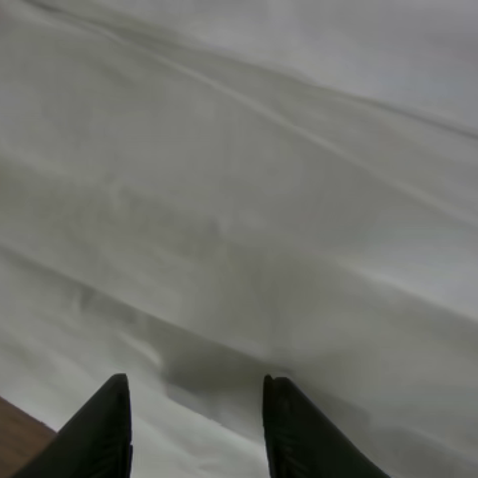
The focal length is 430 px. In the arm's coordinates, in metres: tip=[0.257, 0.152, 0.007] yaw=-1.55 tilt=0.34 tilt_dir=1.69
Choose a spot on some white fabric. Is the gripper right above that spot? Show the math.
White fabric: pixel (198, 194)
Spot straight below the gripper: (227, 350)
Error right in the image ≈ -0.008 m
Error up in the image ≈ 0.039 m
Image right, in the arm's axes = (cos(yaw), sin(yaw)) = (cos(-1.55), sin(-1.55)) = (0.021, -1.000)
Image up, in the arm's axes = (-sin(yaw), cos(yaw)) = (1.000, 0.021)
Move = error right × image right + error up × image up = -0.008 × (0.021, -1.000) + 0.039 × (1.000, 0.021) = (0.039, 0.009) m
Goal = tip + move = (0.257, 0.152) + (0.039, 0.009) = (0.296, 0.161) m
Length of the move = √(0.039² + 0.009²) = 0.040 m
Lined up (within 0.02 m)? 0.040 ≥ 0.02, so no
